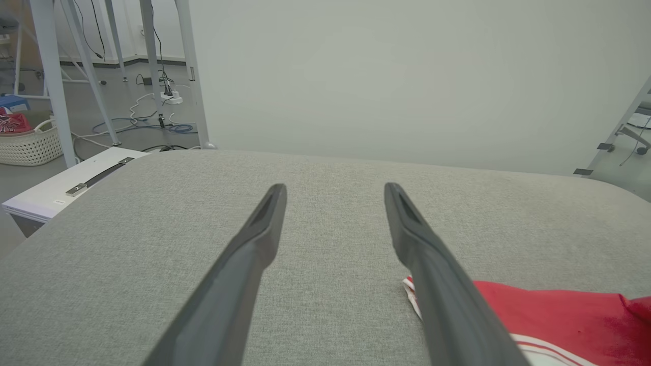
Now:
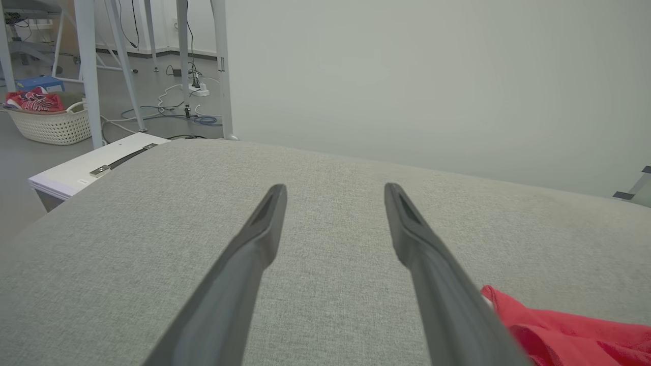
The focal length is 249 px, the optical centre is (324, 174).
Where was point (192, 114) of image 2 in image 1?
[167, 123]
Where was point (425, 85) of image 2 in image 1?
[391, 82]
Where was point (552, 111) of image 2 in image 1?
[509, 99]
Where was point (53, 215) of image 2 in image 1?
[35, 238]
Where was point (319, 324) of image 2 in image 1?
[297, 312]
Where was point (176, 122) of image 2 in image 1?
[150, 132]
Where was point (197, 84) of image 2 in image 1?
[169, 92]
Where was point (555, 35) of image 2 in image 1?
[506, 29]
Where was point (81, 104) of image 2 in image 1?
[49, 122]
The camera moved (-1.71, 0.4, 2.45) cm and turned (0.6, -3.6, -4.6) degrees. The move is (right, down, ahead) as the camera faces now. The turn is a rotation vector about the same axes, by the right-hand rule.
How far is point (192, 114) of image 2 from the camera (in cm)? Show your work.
Match in image 1: (167, 123)
Lens distortion: small
Without the rotation = (167, 123) rotated by (-0.6, 3.6, 4.6) degrees = (193, 116)
Disparity in y = 116 - 114 = 2 px, too small to triangulate
Depth ≈ 151.1 cm
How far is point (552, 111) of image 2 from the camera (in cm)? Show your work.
Match in image 1: (509, 99)
Lens distortion: too large to triangulate
Depth ≈ 58.5 cm
